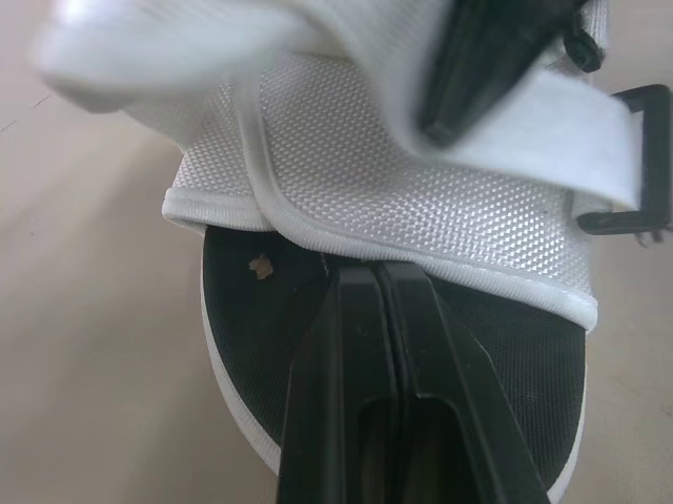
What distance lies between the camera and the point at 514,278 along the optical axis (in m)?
0.088

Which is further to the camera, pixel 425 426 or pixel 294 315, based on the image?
pixel 294 315

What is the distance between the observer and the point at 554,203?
88 mm

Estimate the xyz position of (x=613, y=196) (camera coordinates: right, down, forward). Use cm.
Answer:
(5.2, -1.1, 7.8)

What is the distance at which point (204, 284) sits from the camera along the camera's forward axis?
0.103 metres

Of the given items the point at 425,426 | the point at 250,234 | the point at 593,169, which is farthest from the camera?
the point at 250,234

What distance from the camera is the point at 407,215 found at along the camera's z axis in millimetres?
84

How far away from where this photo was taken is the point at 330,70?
97 millimetres

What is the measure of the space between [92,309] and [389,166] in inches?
4.01

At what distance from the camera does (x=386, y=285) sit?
0.076 meters

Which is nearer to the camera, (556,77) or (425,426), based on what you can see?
(425,426)

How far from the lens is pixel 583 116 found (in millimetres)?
77

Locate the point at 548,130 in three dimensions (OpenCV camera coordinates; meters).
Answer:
(0.037, -0.022, 0.073)

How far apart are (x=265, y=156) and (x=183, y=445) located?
0.071 m

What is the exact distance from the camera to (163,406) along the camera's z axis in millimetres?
104

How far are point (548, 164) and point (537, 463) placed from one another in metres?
0.057

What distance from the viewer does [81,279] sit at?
0.439 ft

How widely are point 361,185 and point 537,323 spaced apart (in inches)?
2.03

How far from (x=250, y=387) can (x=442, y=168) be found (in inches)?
2.46

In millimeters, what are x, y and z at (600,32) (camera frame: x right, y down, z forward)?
(63, -53, 98)

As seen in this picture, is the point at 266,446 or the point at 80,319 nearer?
the point at 266,446

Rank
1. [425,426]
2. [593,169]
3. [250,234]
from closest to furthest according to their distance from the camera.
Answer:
1. [425,426]
2. [593,169]
3. [250,234]
